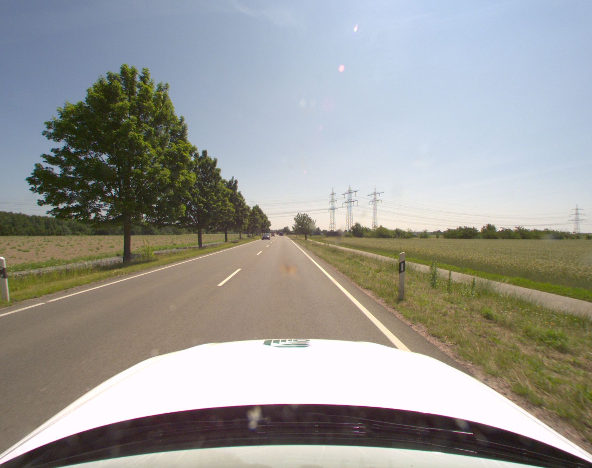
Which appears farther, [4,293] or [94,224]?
[94,224]

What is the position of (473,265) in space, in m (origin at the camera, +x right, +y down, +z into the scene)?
(11.62, 2.05, 19.42)

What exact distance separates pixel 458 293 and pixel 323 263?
23.7 ft

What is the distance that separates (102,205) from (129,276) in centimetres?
797

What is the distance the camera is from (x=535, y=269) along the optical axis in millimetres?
14431

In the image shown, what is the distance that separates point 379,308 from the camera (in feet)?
19.3

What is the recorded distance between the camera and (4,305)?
19.8 feet

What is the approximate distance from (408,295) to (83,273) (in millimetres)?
11944

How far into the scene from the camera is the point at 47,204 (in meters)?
14.0

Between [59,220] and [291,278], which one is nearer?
[291,278]

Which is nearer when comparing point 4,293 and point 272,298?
point 272,298

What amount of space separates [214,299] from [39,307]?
12.1ft

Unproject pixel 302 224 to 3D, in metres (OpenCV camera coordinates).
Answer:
(1.33, -2.30, 70.00)

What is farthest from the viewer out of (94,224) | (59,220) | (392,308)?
(94,224)

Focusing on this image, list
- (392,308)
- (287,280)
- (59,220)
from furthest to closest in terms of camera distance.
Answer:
(59,220)
(287,280)
(392,308)

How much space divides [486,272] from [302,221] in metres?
52.5

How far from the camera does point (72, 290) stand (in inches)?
311

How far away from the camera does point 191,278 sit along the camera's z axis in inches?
384

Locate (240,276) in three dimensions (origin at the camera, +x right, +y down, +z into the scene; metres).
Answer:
(-2.01, 1.50, 9.99)

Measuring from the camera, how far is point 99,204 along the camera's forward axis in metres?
15.9

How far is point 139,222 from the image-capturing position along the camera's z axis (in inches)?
643

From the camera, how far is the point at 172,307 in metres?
5.81

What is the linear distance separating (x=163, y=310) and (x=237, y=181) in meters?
43.4
